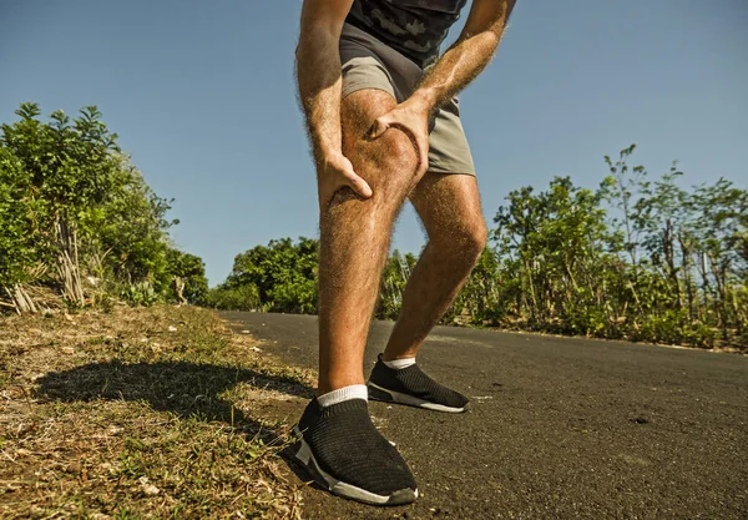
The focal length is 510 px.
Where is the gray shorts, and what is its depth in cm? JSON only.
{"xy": [400, 86], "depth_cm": 95.2}
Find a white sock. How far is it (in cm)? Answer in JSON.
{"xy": [343, 394], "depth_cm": 69.2}
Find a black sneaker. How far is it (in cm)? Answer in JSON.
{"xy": [352, 455], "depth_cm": 64.0}
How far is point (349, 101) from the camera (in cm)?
78.1
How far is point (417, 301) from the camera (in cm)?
108.3
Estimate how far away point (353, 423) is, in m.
0.672
